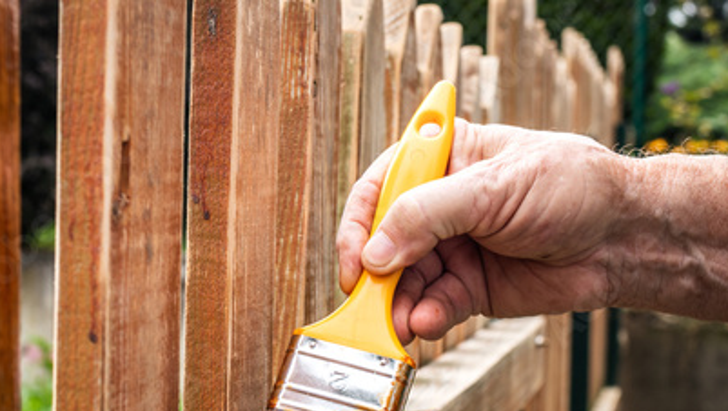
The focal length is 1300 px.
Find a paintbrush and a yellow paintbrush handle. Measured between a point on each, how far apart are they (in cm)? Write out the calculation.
Paintbrush: at (345, 373), depth ≈ 53.0 cm
Yellow paintbrush handle: at (398, 180), depth ≈ 58.2 cm
Offset across the image ≈ 8.7 cm
Depth offset = 58.2 - 53.0 = 5.2 cm
Distance = sqrt(offset across the image^2 + depth offset^2) = sqrt(8.7^2 + 5.2^2) = 10.1 cm
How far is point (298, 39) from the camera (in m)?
0.557
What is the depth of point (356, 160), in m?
0.640
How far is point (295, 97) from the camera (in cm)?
56.2
